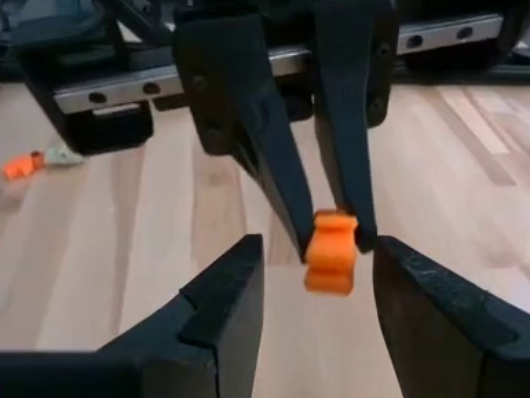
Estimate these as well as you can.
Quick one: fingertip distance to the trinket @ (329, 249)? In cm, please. 0.4cm from the fingertips.
